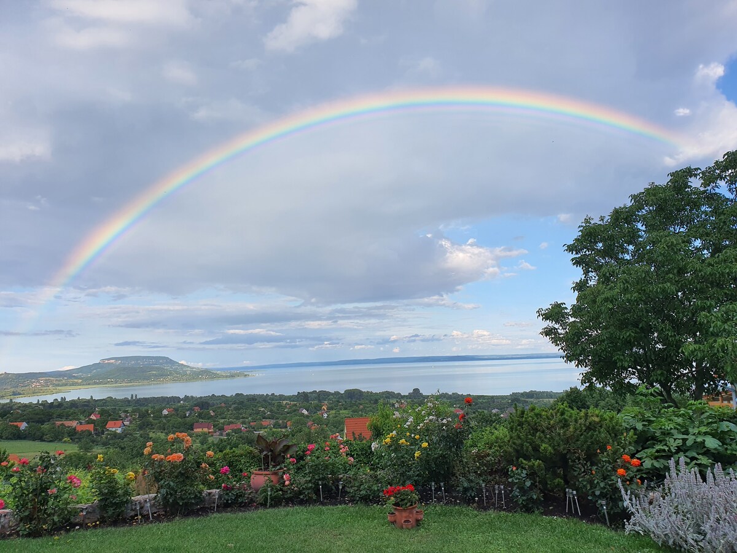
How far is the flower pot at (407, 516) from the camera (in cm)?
473.8
